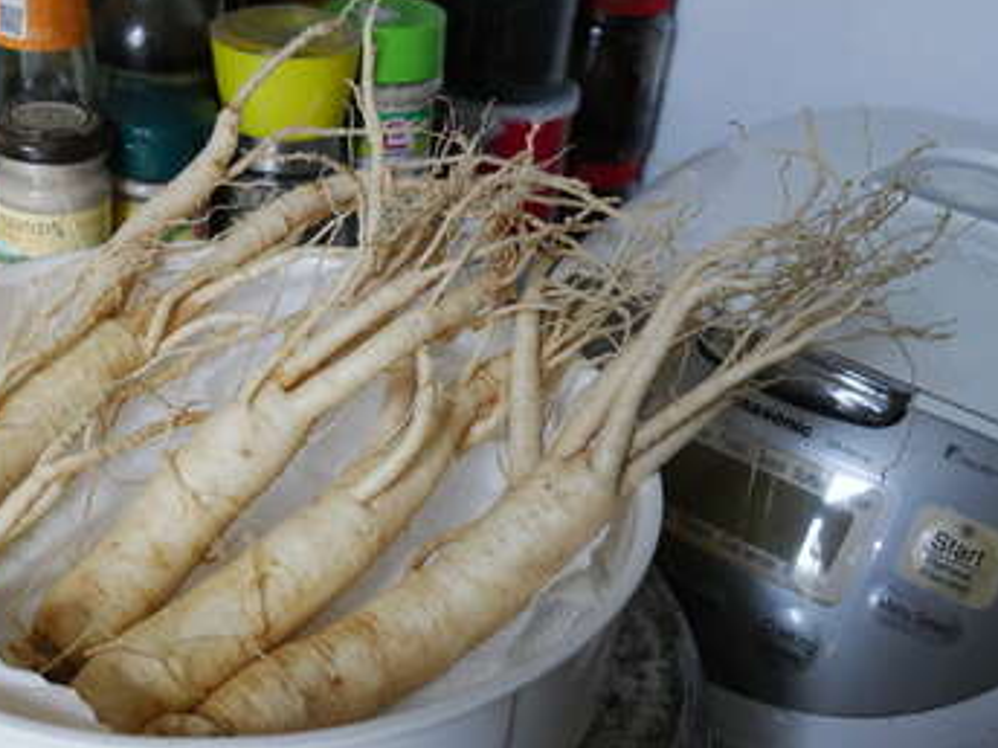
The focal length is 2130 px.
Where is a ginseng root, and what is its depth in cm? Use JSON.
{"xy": [587, 479], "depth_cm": 59.5}
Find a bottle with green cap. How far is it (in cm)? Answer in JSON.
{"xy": [404, 73], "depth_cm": 78.4}
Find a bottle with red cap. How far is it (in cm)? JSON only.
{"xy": [619, 82], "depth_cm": 97.3}
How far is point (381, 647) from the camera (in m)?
0.586
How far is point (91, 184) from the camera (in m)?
0.771
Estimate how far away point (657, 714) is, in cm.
62.8
